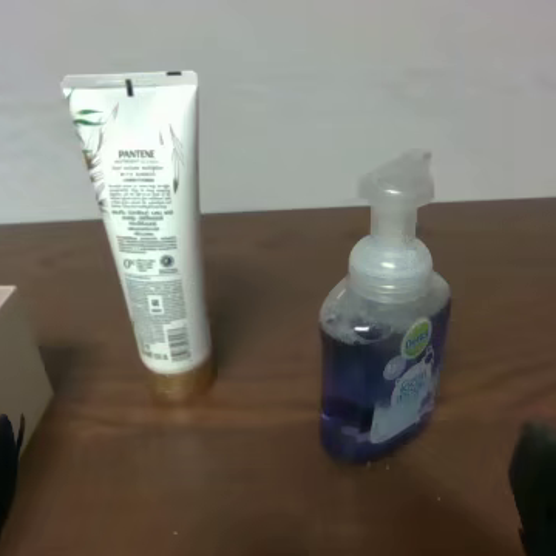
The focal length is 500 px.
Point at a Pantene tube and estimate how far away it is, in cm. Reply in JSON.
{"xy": [135, 113], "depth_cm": 26.3}
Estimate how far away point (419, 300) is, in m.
0.25
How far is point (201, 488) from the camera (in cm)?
28.5
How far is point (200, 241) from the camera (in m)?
0.31
